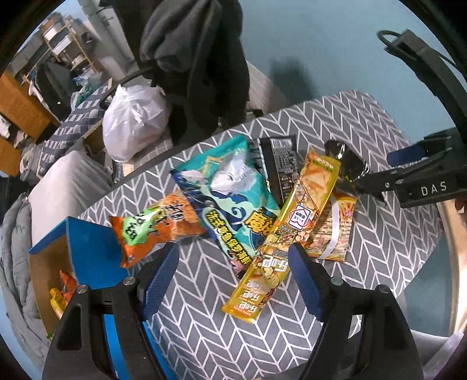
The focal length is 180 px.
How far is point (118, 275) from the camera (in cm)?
20.9
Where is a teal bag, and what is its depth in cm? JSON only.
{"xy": [230, 199], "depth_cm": 20.3}
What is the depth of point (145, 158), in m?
0.508
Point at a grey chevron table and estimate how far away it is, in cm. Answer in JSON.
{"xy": [379, 242], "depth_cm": 19.7}
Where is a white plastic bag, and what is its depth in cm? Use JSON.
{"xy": [134, 119], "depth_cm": 44.8}
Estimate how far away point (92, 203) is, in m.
0.806
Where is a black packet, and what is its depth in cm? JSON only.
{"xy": [280, 166], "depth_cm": 22.2}
